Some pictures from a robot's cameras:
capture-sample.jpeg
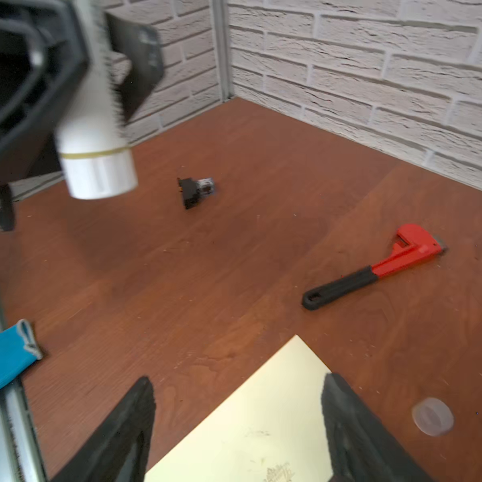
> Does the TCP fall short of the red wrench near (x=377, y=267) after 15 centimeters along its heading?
yes
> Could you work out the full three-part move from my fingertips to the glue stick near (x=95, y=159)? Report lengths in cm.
5.0 to the left; 6.6 up; 3.8 forward
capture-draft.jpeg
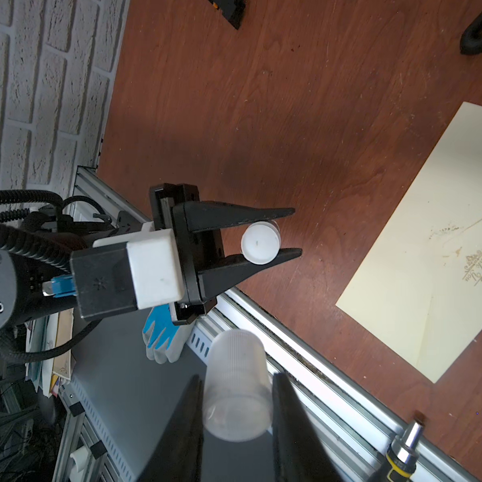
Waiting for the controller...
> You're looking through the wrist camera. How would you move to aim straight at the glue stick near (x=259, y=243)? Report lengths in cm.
1.7 to the right; 0.2 up
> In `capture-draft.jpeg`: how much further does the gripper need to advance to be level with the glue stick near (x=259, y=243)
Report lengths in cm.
9.7
